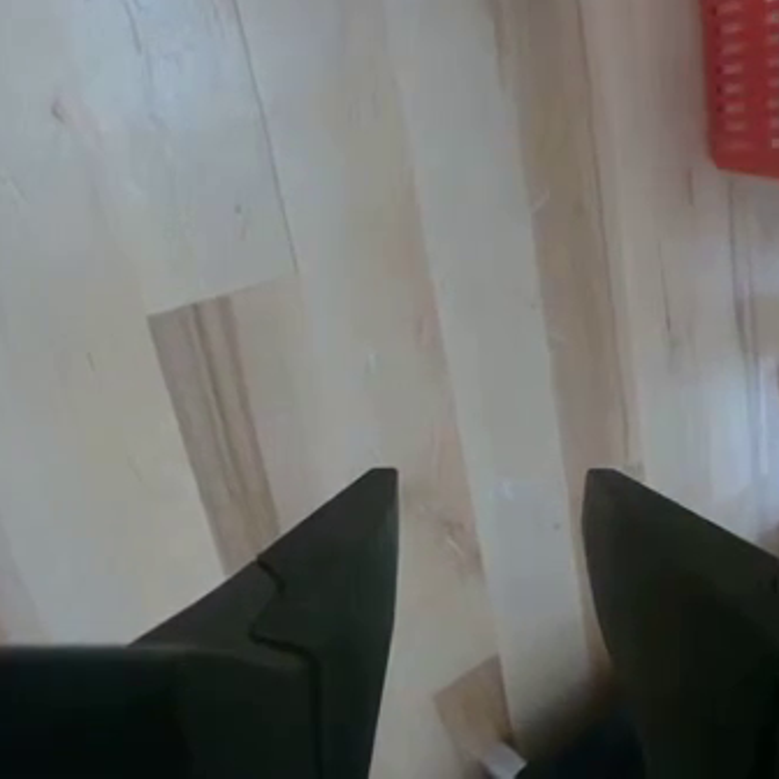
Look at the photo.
The end effector points straight at the red basket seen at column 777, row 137 after shifting 11.8 cm right and 3.8 cm up.
The approach depth from the fingertips to the red basket is about 18.7 cm.
